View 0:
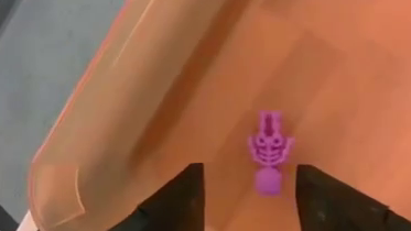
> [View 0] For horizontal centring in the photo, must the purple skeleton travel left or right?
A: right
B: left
B
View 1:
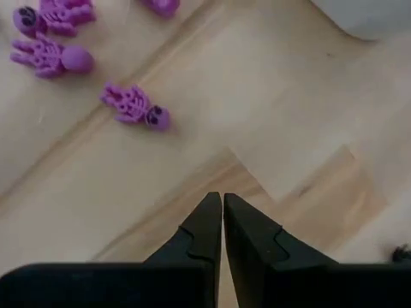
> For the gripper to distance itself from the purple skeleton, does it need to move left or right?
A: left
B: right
B
